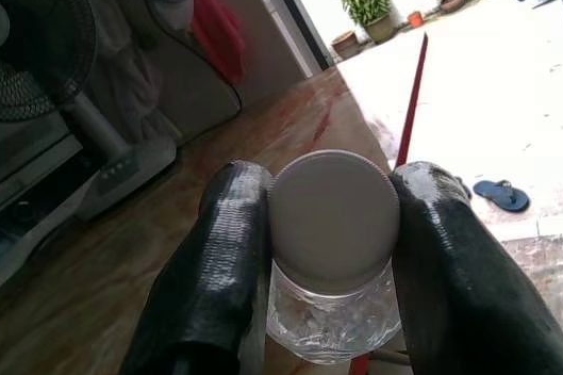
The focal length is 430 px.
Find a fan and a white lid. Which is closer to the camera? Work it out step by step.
Fan: at (25, 22), depth ≈ 79.6 cm
White lid: at (334, 207), depth ≈ 8.8 cm
Compare the depths: 8.8 < 79.6
Closer: white lid
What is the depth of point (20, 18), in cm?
79.2
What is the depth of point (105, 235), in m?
0.756
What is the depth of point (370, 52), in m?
0.821
